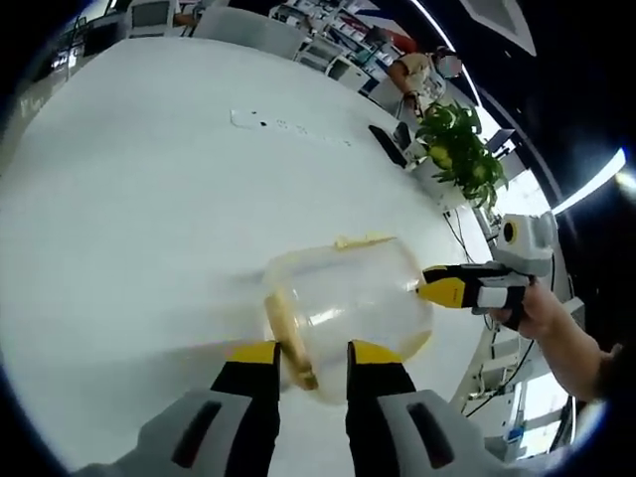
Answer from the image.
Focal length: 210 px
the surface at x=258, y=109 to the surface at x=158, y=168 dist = 0.23 m
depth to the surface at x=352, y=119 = 0.55 m
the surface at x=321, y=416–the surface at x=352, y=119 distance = 0.68 m
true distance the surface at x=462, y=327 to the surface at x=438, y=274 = 0.33 m
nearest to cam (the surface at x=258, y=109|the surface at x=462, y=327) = the surface at x=258, y=109
